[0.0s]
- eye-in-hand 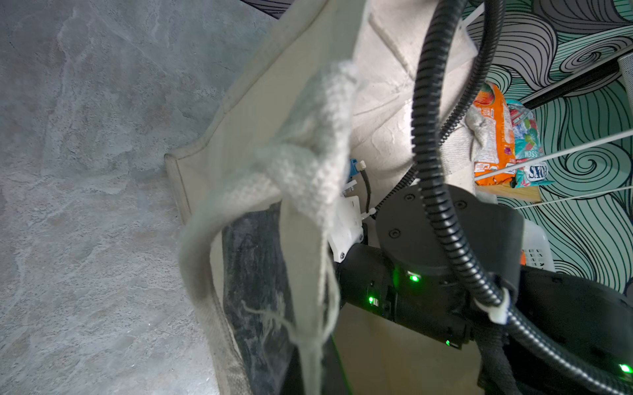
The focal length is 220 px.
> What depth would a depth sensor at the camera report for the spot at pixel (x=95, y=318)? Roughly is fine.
Around 0.22 m.
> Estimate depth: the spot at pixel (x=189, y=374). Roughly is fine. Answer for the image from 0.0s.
Around 0.25 m.
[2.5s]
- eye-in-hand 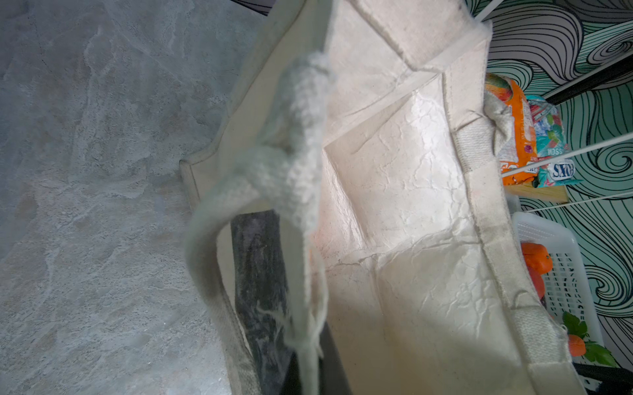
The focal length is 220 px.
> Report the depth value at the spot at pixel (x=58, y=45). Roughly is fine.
Around 0.27 m.
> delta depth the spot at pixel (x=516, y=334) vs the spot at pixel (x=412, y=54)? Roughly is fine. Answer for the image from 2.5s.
Around 0.08 m.
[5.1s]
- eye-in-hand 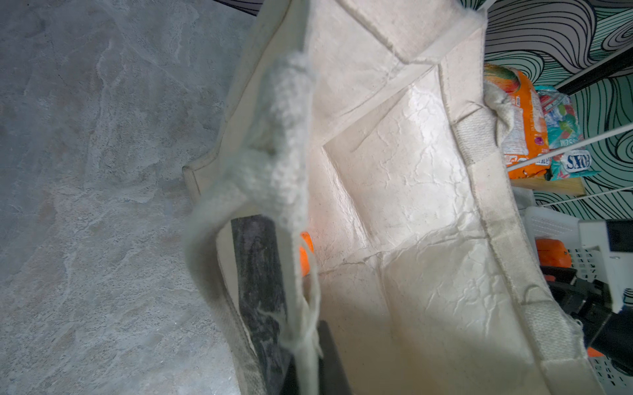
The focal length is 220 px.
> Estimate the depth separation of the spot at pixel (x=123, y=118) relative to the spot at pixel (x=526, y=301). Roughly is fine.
Around 0.08 m.
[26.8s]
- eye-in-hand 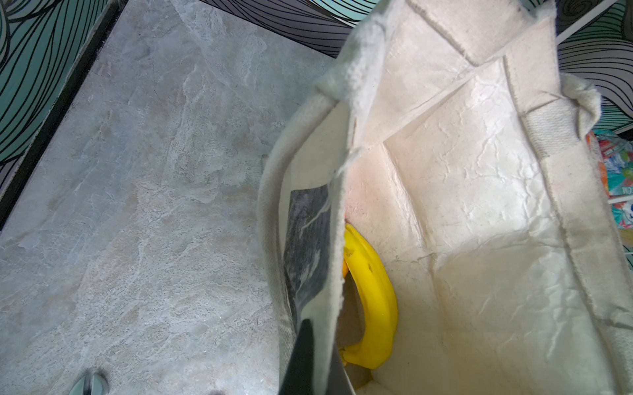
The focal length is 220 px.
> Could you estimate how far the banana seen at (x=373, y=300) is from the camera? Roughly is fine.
Around 0.24 m.
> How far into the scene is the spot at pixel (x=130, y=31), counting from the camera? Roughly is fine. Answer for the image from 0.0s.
Around 0.29 m.
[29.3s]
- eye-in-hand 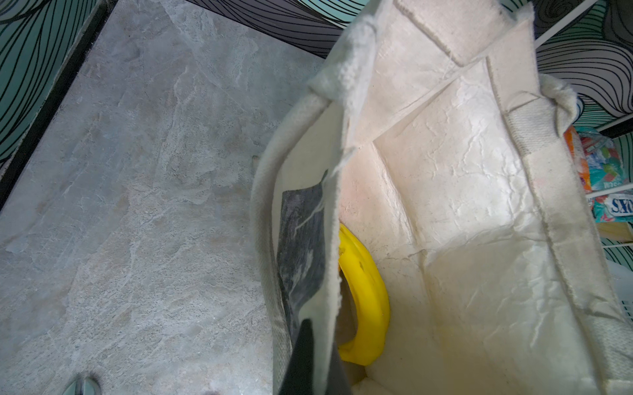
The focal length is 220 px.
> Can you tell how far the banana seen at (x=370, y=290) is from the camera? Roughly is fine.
Around 0.25 m.
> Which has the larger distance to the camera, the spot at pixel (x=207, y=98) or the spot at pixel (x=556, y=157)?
The spot at pixel (x=207, y=98).
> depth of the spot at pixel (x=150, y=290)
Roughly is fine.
Around 0.26 m.
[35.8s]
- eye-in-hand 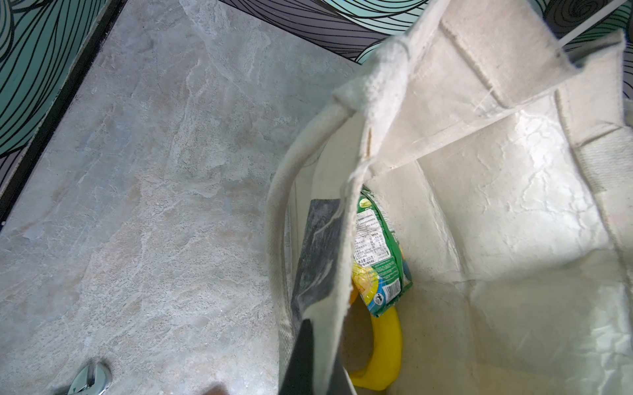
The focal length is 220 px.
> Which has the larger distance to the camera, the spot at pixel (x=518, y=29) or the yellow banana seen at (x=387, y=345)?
The yellow banana seen at (x=387, y=345).
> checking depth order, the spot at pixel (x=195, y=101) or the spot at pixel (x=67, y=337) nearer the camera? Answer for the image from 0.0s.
The spot at pixel (x=67, y=337).
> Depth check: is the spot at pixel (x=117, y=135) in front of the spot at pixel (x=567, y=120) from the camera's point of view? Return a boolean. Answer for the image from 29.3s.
False
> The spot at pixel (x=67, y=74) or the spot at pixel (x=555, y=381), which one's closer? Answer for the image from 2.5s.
The spot at pixel (x=555, y=381).
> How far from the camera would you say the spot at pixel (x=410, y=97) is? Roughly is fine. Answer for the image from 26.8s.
Around 0.17 m.
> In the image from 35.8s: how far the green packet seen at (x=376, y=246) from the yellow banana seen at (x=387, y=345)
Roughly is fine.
Around 0.12 m.
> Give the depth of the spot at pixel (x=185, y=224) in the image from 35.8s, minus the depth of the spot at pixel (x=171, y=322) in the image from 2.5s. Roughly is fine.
0.04 m.
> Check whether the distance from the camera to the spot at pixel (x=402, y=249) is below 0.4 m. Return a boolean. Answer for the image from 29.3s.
True
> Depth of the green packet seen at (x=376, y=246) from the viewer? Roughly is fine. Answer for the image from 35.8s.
Around 0.28 m.
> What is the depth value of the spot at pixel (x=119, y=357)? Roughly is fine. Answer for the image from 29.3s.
Around 0.24 m.
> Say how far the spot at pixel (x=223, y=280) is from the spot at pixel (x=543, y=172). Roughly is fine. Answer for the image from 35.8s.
Around 0.35 m.
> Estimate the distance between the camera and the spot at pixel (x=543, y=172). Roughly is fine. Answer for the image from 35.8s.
Around 0.18 m.
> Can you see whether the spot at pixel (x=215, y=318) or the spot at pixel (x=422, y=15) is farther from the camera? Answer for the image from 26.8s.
The spot at pixel (x=215, y=318).
